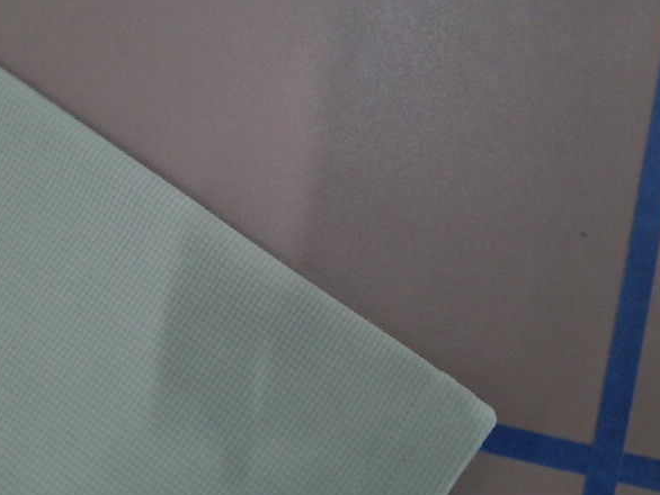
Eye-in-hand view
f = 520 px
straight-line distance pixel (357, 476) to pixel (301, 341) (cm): 5
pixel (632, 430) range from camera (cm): 17
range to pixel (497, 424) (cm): 17
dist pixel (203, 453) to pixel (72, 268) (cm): 8
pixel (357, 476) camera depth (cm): 17
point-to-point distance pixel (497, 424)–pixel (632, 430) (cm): 4
